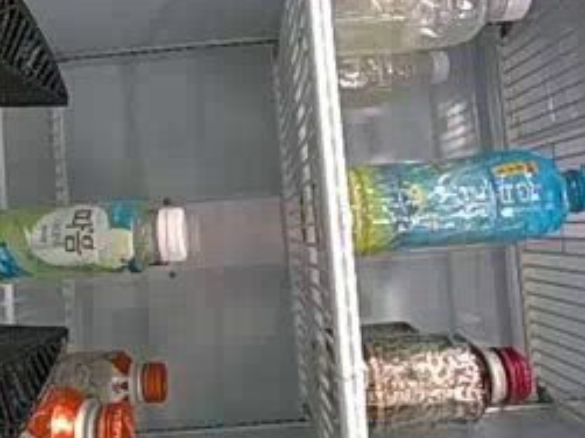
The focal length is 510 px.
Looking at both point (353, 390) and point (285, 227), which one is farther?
point (285, 227)

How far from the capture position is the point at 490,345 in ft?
2.191

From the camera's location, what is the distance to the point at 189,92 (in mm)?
632

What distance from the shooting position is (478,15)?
350 millimetres

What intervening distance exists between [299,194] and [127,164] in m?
0.256

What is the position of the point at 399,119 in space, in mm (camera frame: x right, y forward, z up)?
(136, 666, 128)

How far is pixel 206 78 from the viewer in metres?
0.633

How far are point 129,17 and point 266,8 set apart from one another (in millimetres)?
144

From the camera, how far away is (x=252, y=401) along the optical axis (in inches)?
25.26

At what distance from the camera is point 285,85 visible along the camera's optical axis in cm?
55.4

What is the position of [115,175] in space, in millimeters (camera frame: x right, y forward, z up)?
(-227, 626, 55)

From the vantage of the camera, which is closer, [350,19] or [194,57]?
[350,19]

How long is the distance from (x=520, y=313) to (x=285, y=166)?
34.4 cm

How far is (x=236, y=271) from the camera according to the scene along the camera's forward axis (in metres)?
0.636

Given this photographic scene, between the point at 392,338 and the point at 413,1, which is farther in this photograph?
the point at 392,338

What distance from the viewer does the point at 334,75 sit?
297 millimetres

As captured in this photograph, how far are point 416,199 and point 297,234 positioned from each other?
0.226 metres

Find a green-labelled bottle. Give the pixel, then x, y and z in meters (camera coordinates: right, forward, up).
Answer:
(54, 243), at (-0.164, 0.333, -0.017)
